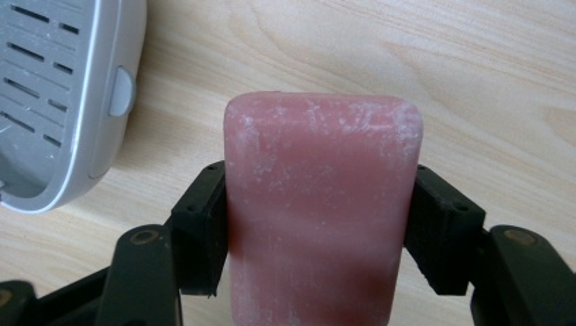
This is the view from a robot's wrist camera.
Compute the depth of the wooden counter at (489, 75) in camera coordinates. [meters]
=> 0.146m
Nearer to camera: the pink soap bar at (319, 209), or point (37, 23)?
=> The pink soap bar at (319, 209)
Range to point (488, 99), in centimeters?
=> 14.8cm
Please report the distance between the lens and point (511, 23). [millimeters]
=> 140mm
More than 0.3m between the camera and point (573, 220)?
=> No
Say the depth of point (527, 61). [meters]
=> 0.143m
